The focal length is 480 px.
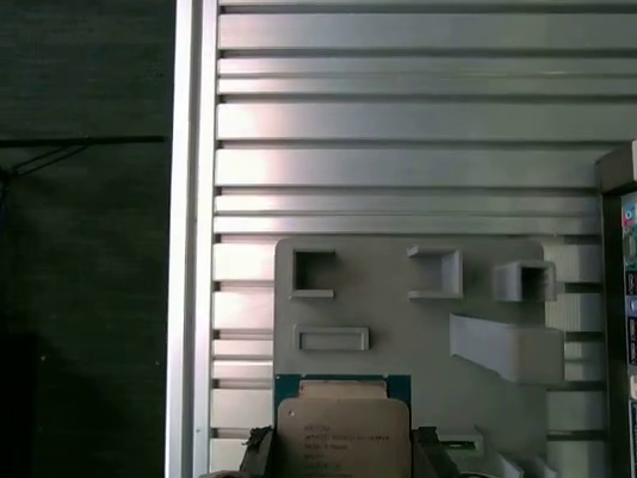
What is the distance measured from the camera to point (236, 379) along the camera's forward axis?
384mm

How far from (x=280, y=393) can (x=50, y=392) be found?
1292 mm

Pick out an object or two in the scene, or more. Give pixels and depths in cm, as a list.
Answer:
- slatted table [412,125]: 40.3 cm
- grey fixture [412,328]: 37.8 cm
- cpu [342,452]: 14.7 cm

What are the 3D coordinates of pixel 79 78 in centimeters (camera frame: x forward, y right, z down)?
(130.3, -65.7, -44.2)

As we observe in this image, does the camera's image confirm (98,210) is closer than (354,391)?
No

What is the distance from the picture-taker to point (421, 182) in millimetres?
398

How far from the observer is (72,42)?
131.6 centimetres

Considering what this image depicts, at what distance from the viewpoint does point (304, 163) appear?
401mm

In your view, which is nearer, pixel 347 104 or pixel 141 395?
pixel 347 104

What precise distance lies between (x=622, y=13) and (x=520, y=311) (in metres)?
0.27

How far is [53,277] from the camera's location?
4.057ft

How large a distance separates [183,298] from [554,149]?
33.4 cm

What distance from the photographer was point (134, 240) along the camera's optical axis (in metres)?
1.25

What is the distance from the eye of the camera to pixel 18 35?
1324 mm

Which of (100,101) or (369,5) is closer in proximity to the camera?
(369,5)

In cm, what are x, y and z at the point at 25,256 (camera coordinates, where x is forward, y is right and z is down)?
(124.4, -78.1, 4.8)

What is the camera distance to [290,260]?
1.134ft

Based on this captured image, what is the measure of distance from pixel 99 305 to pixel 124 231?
0.671 ft
